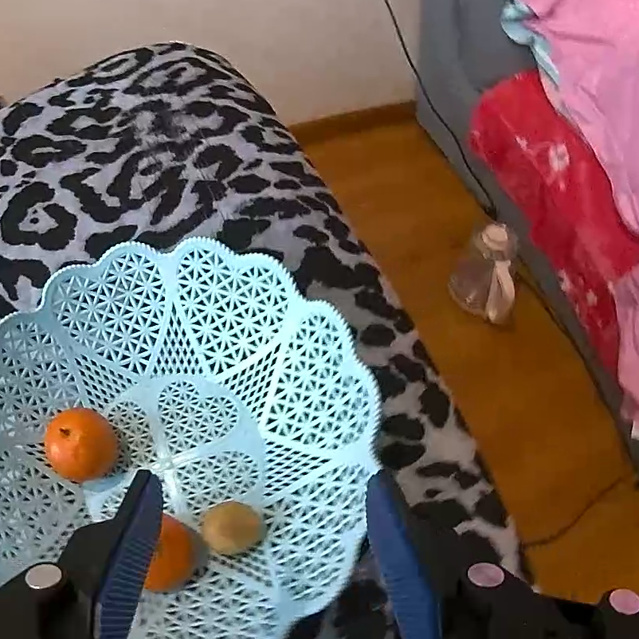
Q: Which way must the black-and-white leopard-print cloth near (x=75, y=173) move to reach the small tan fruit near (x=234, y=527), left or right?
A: Right
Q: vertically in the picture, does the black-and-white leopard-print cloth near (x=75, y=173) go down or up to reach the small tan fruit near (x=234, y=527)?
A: Down
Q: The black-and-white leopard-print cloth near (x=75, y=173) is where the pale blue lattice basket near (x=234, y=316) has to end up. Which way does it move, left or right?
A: Left
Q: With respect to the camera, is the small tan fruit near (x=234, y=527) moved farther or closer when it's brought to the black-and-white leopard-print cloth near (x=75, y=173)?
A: Farther
